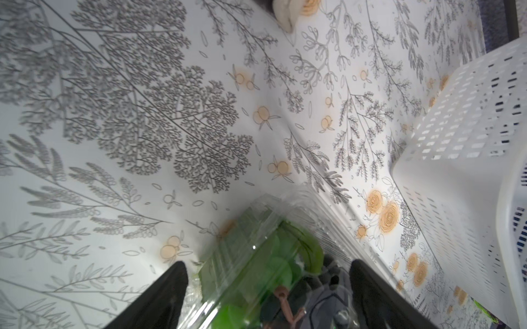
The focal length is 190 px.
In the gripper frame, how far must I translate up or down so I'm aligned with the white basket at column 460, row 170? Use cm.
up: 1.1 centimetres
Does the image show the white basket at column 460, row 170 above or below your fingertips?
above
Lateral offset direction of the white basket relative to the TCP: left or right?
right
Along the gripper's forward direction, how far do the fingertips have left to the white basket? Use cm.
7.6 centimetres
